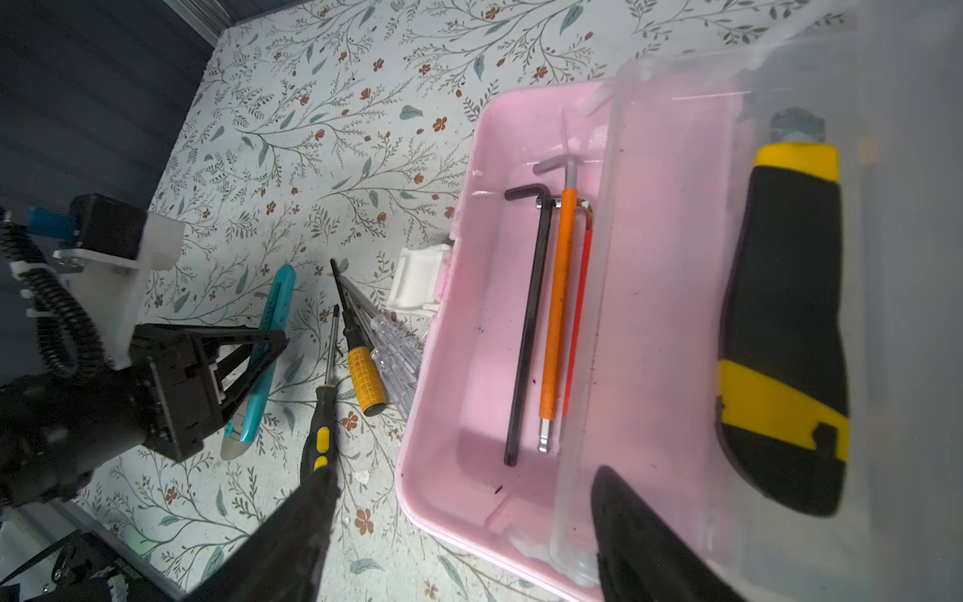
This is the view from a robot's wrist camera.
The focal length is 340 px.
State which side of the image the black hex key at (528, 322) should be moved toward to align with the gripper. left
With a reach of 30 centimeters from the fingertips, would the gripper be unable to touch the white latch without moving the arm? no
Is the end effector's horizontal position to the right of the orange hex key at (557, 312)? no
